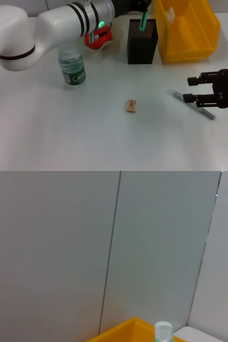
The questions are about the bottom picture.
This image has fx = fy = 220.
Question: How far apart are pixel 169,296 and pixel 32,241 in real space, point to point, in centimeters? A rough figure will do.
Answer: 40 cm

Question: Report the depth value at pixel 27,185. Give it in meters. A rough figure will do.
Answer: 0.23 m

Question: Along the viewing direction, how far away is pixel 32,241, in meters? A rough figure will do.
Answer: 0.25 m

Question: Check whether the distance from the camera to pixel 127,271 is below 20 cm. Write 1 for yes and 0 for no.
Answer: 0

